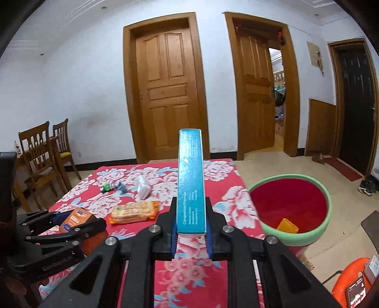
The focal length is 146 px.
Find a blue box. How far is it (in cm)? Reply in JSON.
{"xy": [190, 182], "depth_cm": 10.0}
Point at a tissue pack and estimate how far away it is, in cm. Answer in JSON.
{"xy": [142, 187], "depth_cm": 31.7}
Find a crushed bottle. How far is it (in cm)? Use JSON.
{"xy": [113, 186], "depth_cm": 36.8}
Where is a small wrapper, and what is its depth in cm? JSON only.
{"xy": [287, 224], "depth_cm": 38.4}
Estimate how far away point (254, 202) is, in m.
0.39
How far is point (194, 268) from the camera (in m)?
0.16
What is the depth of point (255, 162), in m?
1.72
